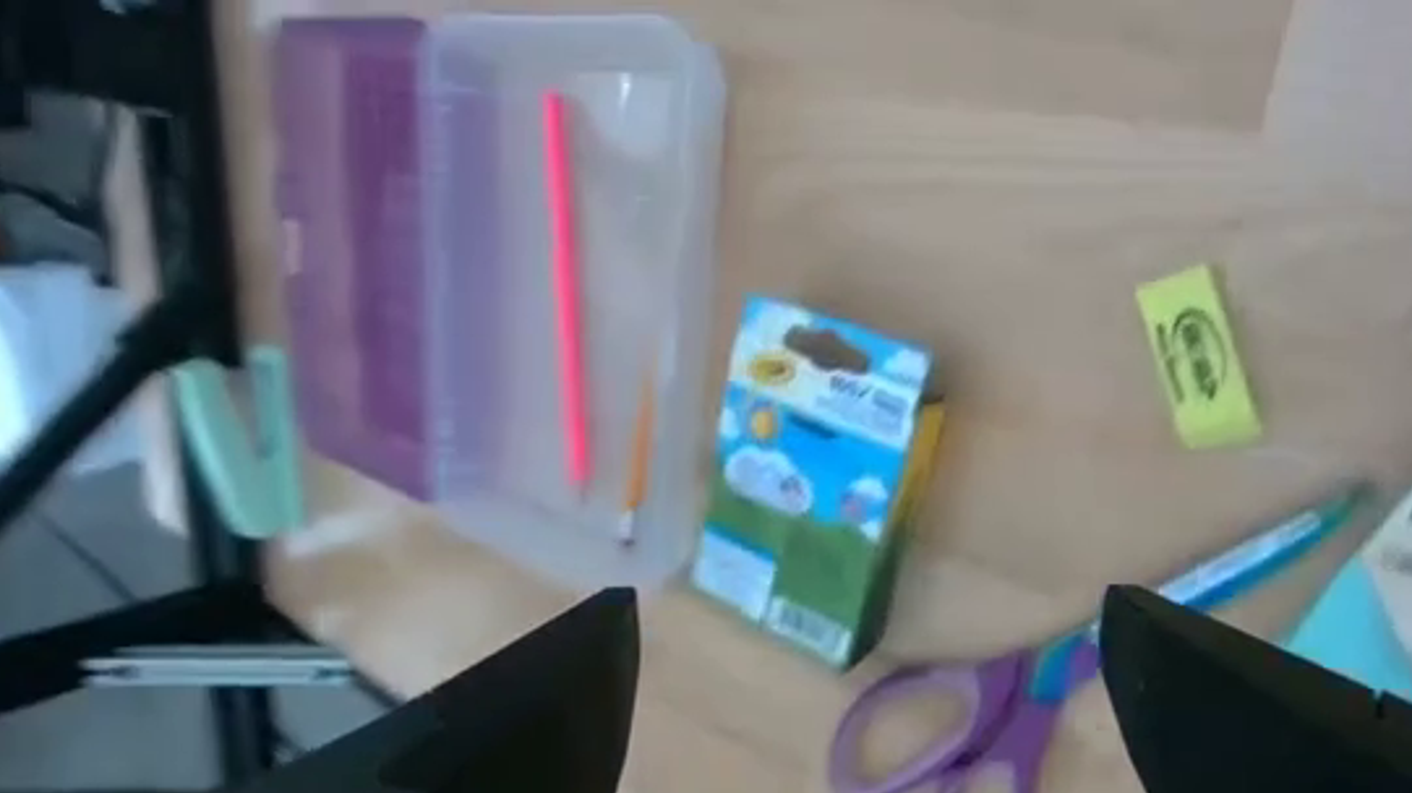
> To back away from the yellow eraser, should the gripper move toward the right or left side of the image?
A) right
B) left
B
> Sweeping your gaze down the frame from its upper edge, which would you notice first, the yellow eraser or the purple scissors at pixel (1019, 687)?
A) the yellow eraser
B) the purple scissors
A
